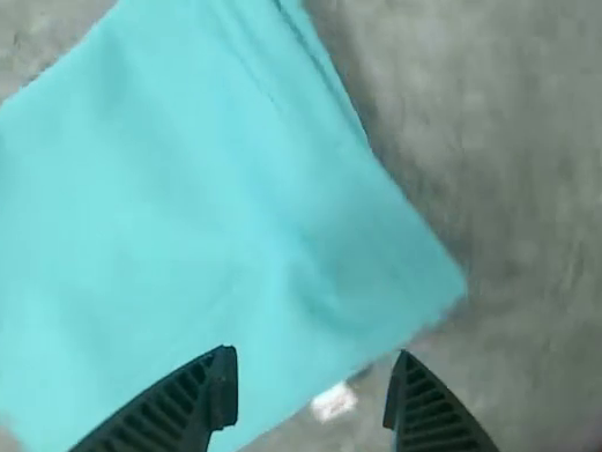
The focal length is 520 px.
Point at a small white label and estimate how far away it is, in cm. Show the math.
Position in the image: (333, 405)
Endpoints: (313, 413), (353, 393)
Span in pixels = √((353 - 313)² + (413 - 393)²) = 45 px
Actual span ≈ 1.8 cm
Distance = focal length × actual span / span in pixels = 520 × 1.8 / 45 = 20.8 cm
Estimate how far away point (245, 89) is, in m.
0.19
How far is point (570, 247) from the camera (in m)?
0.20
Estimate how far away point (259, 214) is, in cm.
19.9
